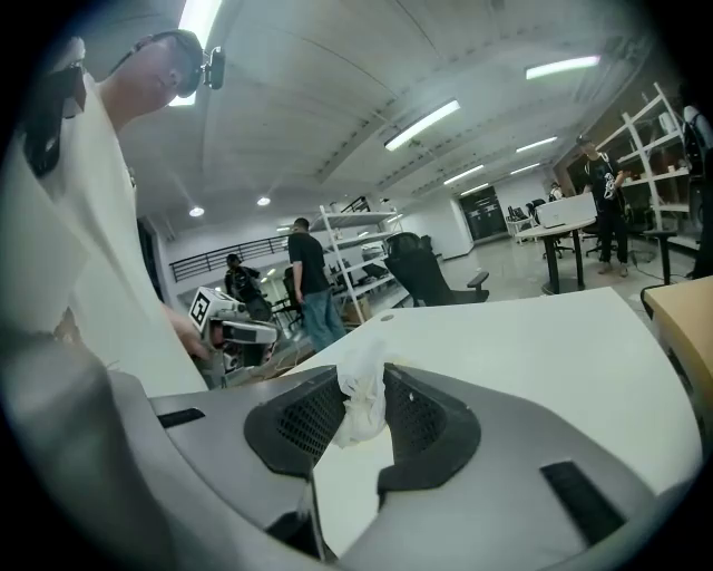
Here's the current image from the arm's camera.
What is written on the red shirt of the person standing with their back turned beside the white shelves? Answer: The shirt of the person beside the white shelves is black, not red.
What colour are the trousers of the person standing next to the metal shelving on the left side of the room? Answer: Blue
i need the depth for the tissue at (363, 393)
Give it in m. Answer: 0.09 m
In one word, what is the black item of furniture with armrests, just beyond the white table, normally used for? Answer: Sitting
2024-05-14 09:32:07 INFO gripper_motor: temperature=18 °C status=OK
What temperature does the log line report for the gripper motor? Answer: 18 °C
